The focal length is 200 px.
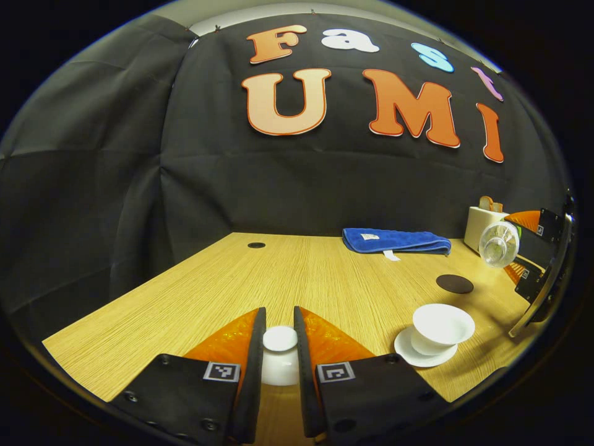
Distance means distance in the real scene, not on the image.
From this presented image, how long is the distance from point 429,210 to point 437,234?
4.74 inches

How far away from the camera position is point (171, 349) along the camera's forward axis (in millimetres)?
150

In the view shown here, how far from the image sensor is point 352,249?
1.957 feet

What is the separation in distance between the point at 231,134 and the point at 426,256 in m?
0.783

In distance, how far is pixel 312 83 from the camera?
20.71 inches

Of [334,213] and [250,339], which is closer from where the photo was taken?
[250,339]

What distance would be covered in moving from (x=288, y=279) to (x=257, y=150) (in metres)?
0.485

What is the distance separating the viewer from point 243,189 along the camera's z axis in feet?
2.200

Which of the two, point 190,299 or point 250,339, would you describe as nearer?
point 250,339

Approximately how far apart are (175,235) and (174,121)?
1.646ft

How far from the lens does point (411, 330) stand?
0.639ft

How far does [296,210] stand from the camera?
69.3cm

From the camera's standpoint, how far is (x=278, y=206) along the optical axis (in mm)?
691

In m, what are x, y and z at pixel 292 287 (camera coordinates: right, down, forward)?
(-0.006, 0.140, 0.364)

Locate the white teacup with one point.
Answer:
(441,329)

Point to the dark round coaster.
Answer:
[455, 284]

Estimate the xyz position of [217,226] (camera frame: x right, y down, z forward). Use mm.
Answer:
(-301, 14, 709)

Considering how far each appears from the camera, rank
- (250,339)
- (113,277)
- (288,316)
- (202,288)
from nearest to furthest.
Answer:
(250,339) → (288,316) → (202,288) → (113,277)

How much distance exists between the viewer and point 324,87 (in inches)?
20.77
